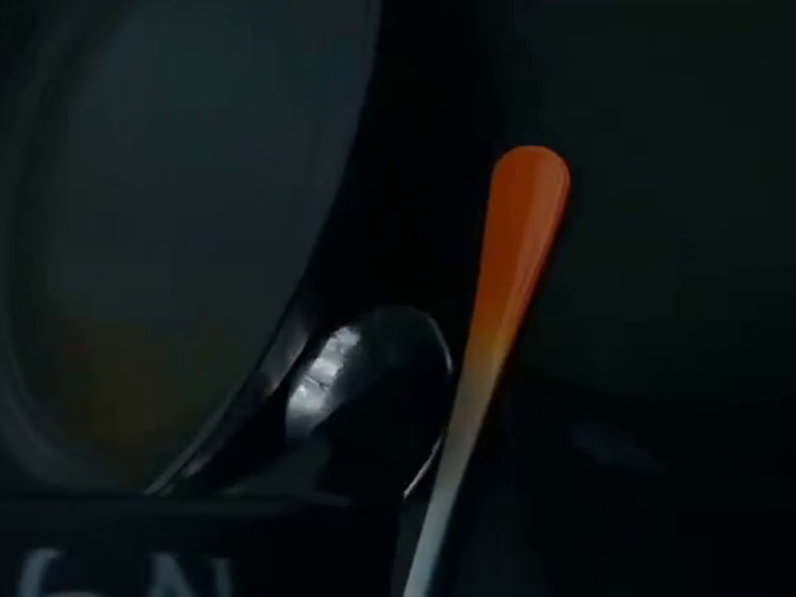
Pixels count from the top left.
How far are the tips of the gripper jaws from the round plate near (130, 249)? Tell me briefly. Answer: Looks like 13.6cm.
